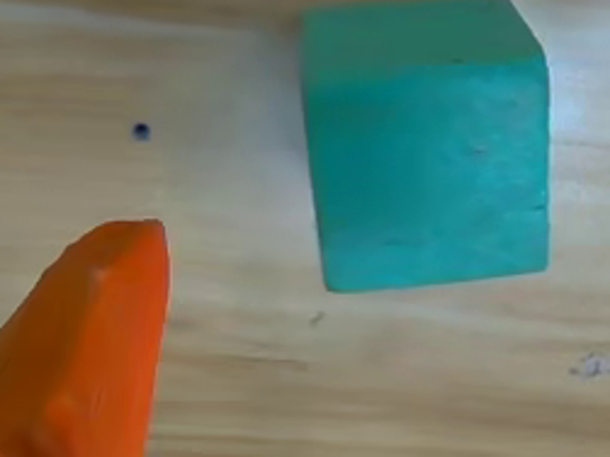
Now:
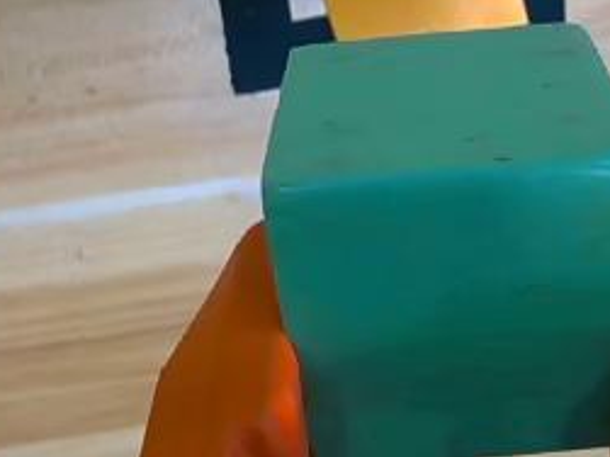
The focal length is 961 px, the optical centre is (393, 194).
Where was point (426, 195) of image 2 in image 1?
moved
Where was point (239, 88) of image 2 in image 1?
out of view
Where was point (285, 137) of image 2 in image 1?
moved
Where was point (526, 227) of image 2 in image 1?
moved
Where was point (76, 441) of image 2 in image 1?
out of view
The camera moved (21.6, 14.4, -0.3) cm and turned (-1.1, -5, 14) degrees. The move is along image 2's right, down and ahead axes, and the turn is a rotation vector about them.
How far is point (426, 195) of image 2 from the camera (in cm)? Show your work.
In image 1: it moved, so can't triangulate
Depth: about 10.3 cm
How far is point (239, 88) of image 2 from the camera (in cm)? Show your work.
In image 1: out of view, so can't triangulate
Depth: about 28.8 cm
